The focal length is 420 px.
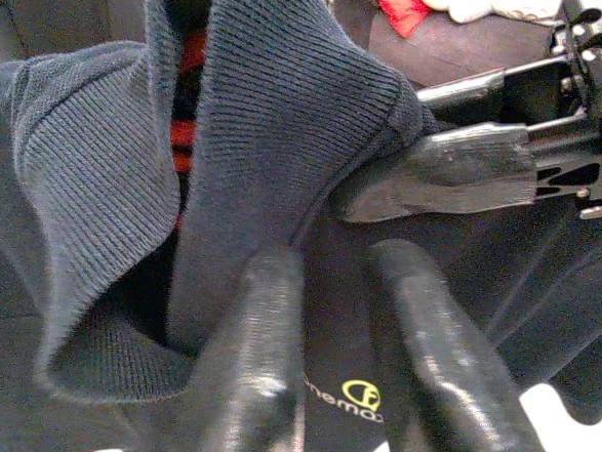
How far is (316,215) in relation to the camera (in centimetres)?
12.4

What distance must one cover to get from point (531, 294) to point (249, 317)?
123mm

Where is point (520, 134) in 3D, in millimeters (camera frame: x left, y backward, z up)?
(-63, -118, 26)

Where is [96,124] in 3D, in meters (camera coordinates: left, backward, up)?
(0.043, -0.087, 0.021)

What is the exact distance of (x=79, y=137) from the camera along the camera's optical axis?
0.283 feet

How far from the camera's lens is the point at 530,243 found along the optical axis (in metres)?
0.139

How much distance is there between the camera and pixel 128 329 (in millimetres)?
86

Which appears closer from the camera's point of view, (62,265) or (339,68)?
(62,265)

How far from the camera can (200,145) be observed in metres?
0.089

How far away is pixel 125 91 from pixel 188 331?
0.174 ft

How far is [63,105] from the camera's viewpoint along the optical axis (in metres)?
0.091

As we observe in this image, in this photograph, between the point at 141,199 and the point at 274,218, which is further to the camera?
the point at 274,218

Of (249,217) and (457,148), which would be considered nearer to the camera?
(249,217)

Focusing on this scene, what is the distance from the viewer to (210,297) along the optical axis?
8.8cm

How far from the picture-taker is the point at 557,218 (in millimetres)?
144

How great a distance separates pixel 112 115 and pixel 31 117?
2.0cm

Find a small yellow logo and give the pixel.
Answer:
[357,396]

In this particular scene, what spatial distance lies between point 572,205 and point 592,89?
45 millimetres
